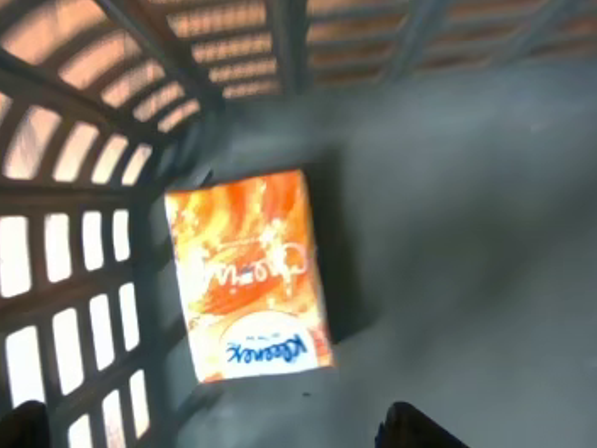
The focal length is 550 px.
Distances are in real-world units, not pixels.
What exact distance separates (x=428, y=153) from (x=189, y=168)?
0.096m

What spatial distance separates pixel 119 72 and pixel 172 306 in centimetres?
11.2

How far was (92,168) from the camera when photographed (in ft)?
0.572

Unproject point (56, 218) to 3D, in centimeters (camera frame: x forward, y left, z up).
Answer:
(16.0, 7.4, 0.2)

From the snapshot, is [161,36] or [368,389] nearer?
[161,36]

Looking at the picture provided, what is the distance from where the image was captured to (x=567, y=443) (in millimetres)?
236

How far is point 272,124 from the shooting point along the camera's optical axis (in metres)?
0.225

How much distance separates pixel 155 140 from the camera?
20.6 cm

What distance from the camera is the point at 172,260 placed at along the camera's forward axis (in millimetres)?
227

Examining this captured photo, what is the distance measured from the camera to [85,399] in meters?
0.170

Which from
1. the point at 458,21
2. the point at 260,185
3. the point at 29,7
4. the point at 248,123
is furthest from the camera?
the point at 248,123

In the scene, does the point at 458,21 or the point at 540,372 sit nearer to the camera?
the point at 458,21

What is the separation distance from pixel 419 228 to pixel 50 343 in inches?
5.79

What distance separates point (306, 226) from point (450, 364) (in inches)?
3.40

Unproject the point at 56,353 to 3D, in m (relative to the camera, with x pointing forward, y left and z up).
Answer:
(0.157, 0.073, -0.039)

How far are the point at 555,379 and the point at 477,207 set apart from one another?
0.075m

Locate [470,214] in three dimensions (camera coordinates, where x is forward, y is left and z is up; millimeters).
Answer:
(230, -66, 4)

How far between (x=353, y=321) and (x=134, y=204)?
3.99 inches

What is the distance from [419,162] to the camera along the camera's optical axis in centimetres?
22.9

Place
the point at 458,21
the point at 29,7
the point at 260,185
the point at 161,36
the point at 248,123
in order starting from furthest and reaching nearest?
the point at 248,123, the point at 260,185, the point at 458,21, the point at 161,36, the point at 29,7

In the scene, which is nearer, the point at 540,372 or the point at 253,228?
the point at 253,228

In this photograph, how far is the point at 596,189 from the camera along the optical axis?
229 millimetres

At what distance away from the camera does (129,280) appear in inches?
8.29
